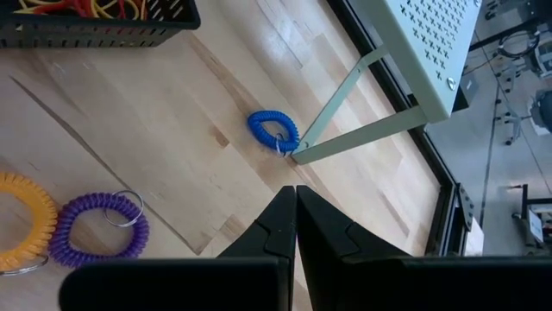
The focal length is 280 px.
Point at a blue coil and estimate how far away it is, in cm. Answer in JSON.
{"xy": [288, 145], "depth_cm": 28.5}
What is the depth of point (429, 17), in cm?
19.7
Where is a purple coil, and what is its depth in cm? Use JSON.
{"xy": [67, 256], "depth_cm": 16.2}
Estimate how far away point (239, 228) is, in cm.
24.4
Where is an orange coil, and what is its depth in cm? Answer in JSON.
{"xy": [15, 185], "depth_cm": 15.6}
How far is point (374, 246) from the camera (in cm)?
6.3
